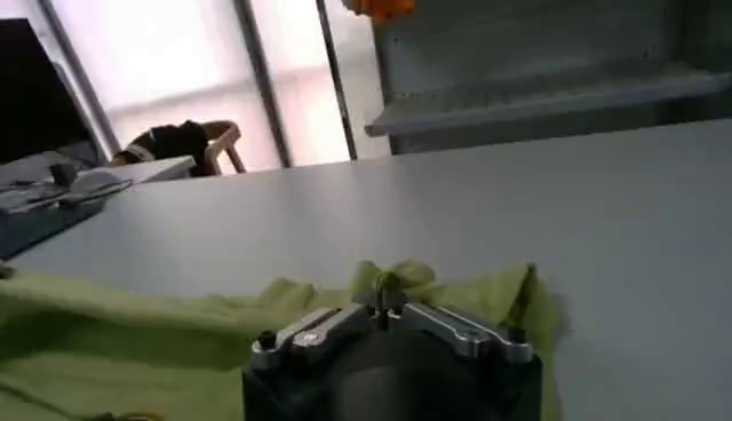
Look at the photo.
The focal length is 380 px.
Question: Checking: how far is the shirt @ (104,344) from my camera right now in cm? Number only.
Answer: 29

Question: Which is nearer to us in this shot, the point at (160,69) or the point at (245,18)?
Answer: point at (245,18)

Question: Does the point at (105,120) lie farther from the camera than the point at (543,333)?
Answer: Yep.

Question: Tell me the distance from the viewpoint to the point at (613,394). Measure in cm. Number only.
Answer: 18

